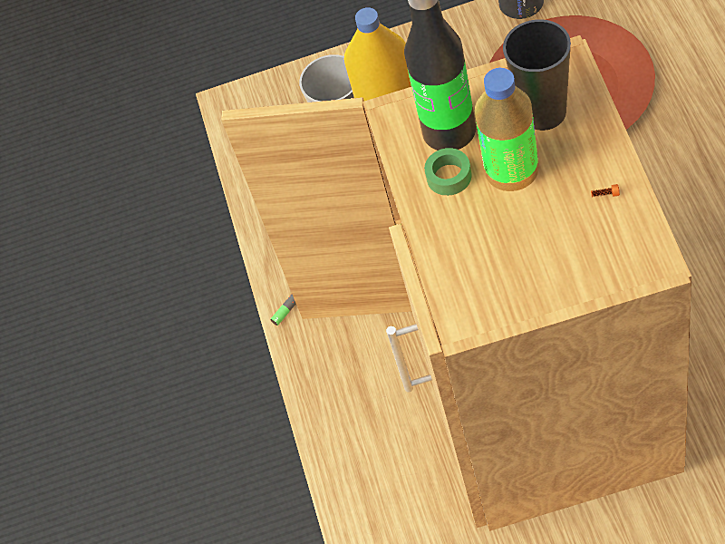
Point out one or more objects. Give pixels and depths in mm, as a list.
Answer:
- bolt (607, 191): 1546 mm
- bottle (507, 132): 1490 mm

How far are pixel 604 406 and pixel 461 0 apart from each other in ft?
6.678

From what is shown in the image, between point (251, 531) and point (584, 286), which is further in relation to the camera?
point (251, 531)

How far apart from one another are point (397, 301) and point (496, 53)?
1.504 feet

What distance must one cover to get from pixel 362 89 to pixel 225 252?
4.271ft

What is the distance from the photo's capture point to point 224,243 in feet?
10.756

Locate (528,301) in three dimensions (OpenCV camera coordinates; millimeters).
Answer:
(169, 30, 1502)

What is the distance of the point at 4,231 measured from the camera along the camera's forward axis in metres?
3.400

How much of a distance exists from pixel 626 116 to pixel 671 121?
66mm

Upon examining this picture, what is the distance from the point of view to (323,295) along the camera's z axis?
2.025 metres

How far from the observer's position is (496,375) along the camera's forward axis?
1542mm

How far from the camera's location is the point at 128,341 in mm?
3186

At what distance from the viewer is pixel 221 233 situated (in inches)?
129.69

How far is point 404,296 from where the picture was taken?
202.3 cm

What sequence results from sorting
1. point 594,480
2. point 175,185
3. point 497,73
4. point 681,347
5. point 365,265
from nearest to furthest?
point 497,73, point 681,347, point 594,480, point 365,265, point 175,185

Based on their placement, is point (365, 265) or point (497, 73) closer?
point (497, 73)

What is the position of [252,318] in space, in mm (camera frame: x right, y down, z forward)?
(-235, 100, 3163)

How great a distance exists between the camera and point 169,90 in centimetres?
354.2
